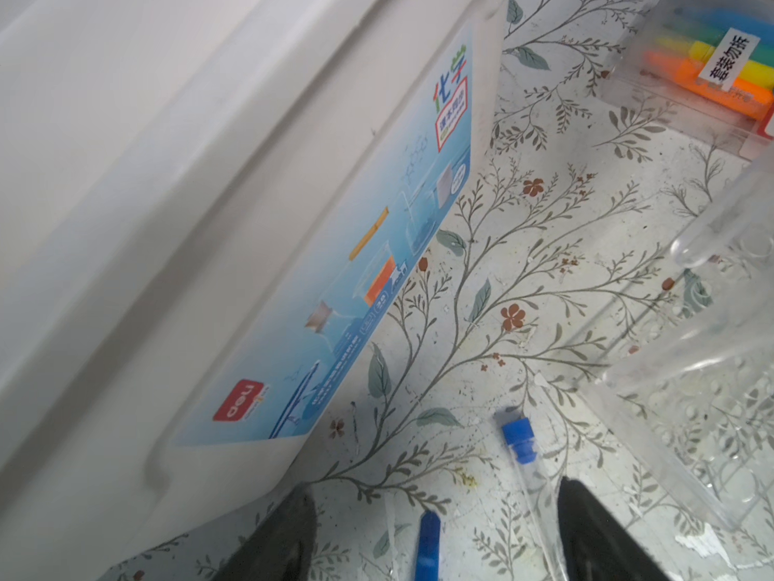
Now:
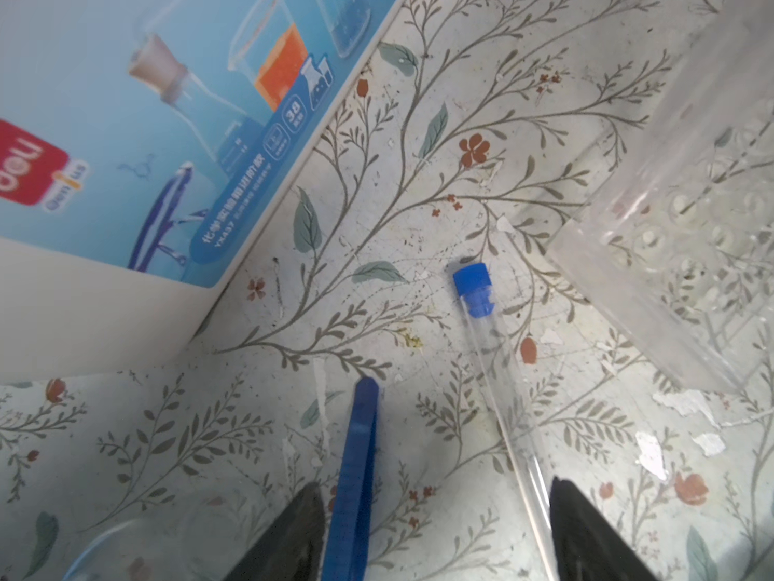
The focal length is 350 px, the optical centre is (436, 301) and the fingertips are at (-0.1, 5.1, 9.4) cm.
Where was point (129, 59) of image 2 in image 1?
[306, 319]
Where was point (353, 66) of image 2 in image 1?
[420, 255]
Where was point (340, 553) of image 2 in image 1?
out of view
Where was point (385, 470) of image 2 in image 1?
out of view
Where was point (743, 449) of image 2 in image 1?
out of view
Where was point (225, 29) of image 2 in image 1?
[355, 278]
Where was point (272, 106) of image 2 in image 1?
[370, 304]
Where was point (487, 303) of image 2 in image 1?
[532, 453]
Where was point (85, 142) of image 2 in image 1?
[274, 372]
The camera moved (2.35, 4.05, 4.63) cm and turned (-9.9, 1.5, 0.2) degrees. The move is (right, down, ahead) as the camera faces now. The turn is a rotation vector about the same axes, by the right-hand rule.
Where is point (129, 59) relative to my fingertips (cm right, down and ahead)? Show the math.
In image 1: (306, 319)
Lens distortion: small, but non-square pixels can throw off triangulation
Estimated depth ≈ 8.9 cm
Right of the camera ≈ -7.8 cm
Down from the camera ≈ -5.7 cm
Offset = (right, down, depth) - fingertips = (-7.8, -5.7, 8.9) - (-0.1, 5.1, 9.4) = (-7.7, -10.8, -0.5) cm
Between the fingers? no
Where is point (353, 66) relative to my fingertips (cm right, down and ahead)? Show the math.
In image 1: (420, 255)
Lens distortion: small, but non-square pixels can throw off triangulation
Estimated depth ≈ 16.8 cm
Right of the camera ≈ -4.0 cm
Down from the camera ≈ -10.6 cm
Offset = (right, down, depth) - fingertips = (-4.0, -10.6, 16.8) - (-0.1, 5.1, 9.4) = (-3.9, -15.7, 7.4) cm
Between the fingers? no
